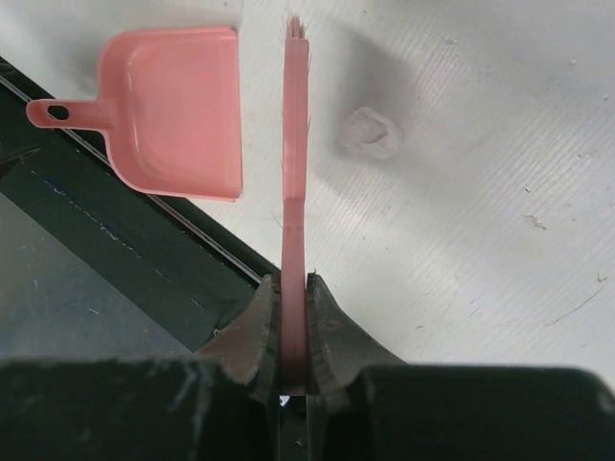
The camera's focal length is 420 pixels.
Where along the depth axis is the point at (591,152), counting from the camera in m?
0.274
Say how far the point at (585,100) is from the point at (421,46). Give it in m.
0.111
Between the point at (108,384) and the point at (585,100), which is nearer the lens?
point at (108,384)
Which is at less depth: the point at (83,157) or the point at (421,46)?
point at (421,46)
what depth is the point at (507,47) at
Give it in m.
0.272
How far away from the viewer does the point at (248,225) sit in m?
0.390
